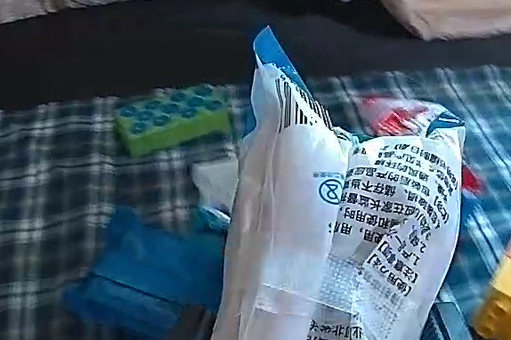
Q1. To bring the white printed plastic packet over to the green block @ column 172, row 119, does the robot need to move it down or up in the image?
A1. up

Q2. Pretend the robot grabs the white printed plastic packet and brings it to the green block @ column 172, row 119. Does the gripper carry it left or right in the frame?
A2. left

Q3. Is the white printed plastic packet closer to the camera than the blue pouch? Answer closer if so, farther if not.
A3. closer

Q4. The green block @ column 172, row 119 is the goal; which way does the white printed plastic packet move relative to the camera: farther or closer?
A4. farther

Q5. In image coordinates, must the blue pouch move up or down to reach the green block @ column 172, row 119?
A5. up

